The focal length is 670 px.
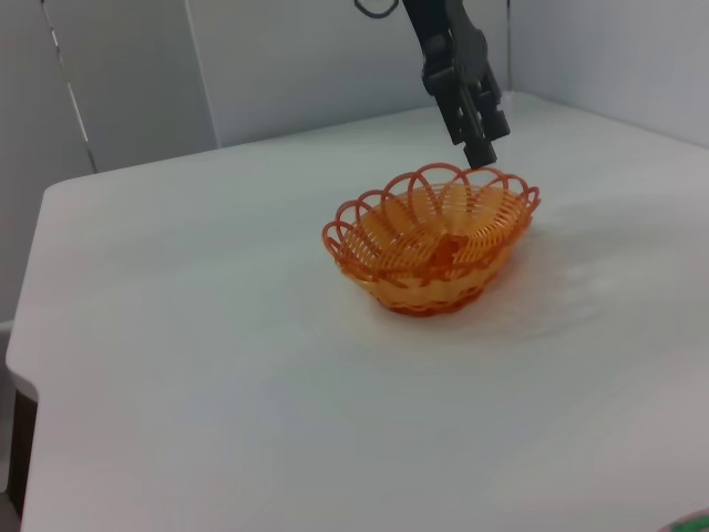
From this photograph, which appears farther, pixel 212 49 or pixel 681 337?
pixel 212 49

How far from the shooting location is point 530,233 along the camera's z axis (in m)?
0.49

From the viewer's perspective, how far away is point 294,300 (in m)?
0.45

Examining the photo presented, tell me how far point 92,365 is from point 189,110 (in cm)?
71.1

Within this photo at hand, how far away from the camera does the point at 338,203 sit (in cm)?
60.1

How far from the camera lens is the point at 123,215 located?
640 mm

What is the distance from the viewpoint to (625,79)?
0.68 metres

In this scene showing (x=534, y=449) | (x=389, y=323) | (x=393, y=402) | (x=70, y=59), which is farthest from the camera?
(x=70, y=59)

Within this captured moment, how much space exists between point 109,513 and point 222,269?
23.6 centimetres

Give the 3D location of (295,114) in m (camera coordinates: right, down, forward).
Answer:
(-0.081, -0.188, 0.823)

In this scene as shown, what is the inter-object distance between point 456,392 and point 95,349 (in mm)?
229

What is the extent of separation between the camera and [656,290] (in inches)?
15.87

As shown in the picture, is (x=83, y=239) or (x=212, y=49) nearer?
(x=83, y=239)

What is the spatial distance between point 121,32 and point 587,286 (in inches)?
31.94

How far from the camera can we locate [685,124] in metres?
0.62

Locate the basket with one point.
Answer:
(433, 238)

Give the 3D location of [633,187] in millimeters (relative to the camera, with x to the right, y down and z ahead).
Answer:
(221, -65, 550)

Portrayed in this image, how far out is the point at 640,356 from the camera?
1.140ft
